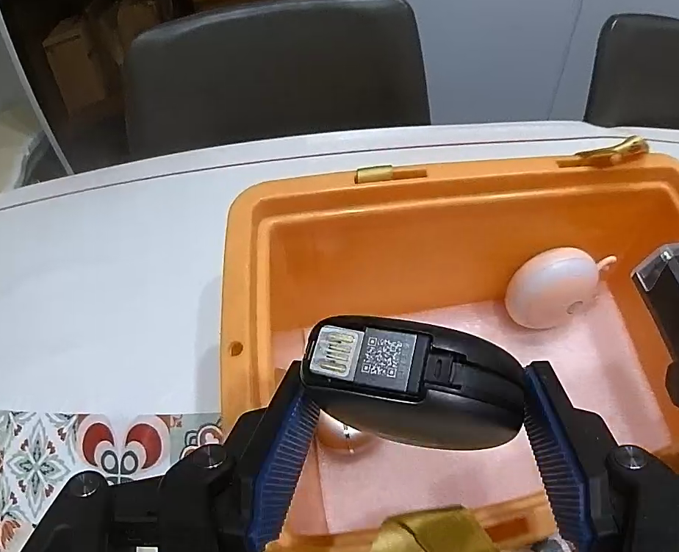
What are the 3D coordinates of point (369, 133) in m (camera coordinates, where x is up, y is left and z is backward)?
(0.156, -0.031, -0.480)

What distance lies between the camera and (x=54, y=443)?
0.310 meters

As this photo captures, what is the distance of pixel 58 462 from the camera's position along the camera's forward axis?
301mm

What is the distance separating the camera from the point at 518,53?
0.802 metres

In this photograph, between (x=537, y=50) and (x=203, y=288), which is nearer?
(x=203, y=288)

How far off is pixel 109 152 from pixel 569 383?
3.815 feet

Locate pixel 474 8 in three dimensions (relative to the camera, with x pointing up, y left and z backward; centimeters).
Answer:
(50.8, -23.7, -71.9)

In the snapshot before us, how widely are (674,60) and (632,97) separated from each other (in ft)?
0.301

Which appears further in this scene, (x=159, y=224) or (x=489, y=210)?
(x=159, y=224)

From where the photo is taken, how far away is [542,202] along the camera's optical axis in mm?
246

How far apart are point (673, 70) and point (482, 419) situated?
1.998 feet

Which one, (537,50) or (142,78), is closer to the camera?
(142,78)

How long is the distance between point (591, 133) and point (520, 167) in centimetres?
31.7

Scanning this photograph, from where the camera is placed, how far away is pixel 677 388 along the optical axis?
11.2 centimetres

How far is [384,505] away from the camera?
0.267 m

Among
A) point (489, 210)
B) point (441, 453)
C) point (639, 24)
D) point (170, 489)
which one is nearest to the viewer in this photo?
point (170, 489)

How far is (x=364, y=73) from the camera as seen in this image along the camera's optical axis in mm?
503

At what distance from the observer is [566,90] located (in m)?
0.885

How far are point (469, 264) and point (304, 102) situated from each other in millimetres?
332

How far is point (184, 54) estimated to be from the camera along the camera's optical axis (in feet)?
1.534

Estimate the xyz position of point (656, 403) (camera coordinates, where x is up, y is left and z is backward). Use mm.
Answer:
(-102, -235, -271)

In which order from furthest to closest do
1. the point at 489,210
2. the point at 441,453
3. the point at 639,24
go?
the point at 639,24 > the point at 441,453 > the point at 489,210

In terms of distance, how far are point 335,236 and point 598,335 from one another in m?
0.223
